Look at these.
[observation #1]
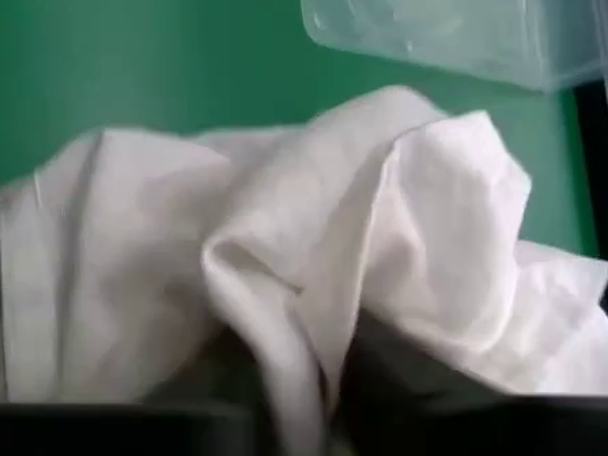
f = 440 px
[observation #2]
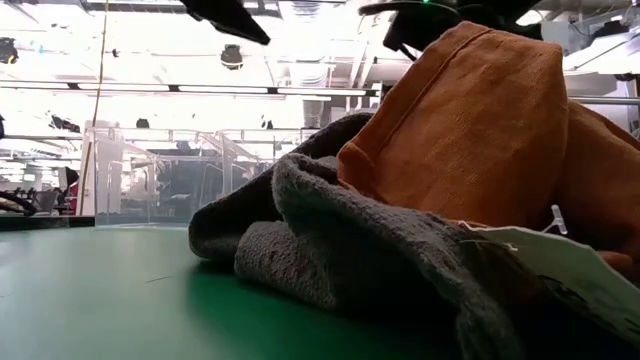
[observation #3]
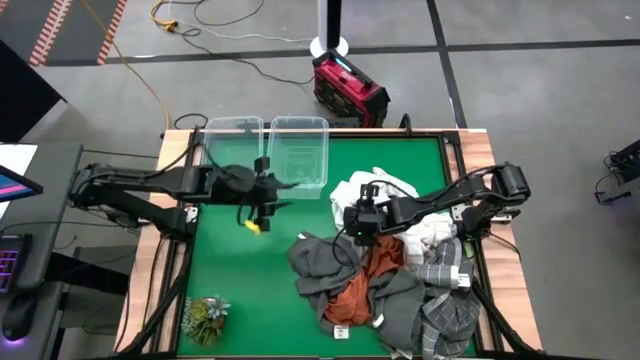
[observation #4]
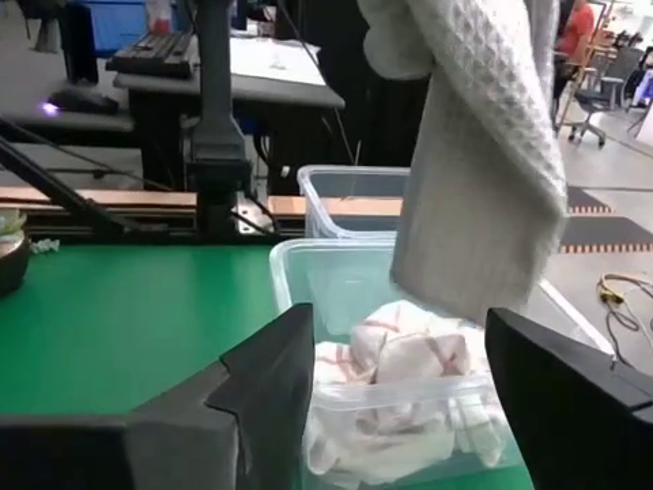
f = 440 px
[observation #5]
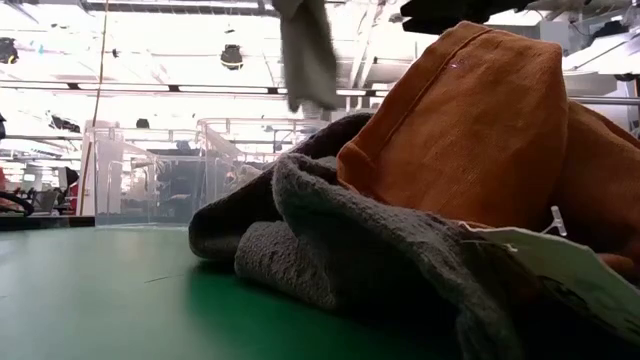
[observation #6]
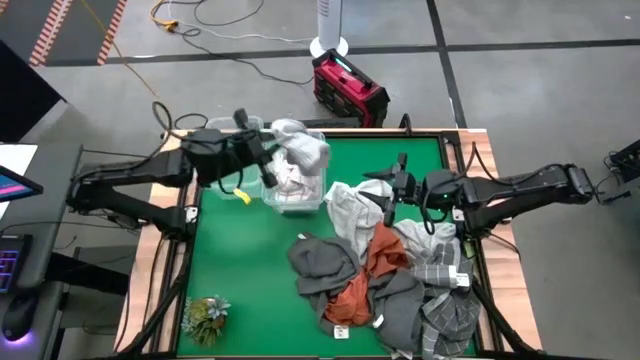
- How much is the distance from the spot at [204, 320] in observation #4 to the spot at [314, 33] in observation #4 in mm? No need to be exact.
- 1833 mm
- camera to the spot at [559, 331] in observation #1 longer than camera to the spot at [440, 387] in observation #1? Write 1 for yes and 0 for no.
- 1
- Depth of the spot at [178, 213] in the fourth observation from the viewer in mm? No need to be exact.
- 708 mm
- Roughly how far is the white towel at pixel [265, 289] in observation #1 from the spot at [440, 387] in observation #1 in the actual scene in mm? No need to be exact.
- 36 mm
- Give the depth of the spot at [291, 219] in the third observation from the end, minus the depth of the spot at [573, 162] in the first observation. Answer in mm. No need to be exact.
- 405 mm
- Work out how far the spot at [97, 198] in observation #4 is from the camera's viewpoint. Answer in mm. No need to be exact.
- 738 mm
